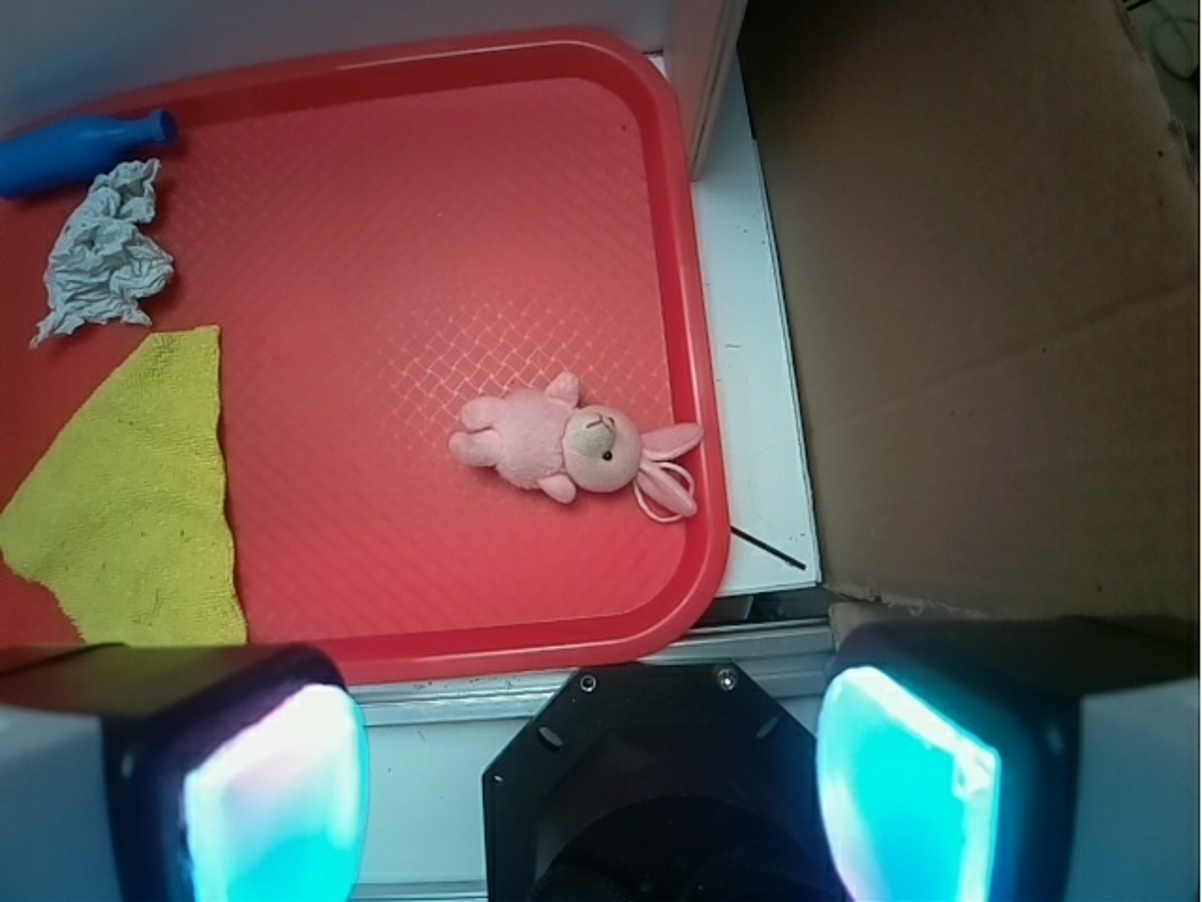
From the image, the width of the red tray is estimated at two hundred thirty-seven millimetres.
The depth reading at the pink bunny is two hundred sixty-four millimetres.
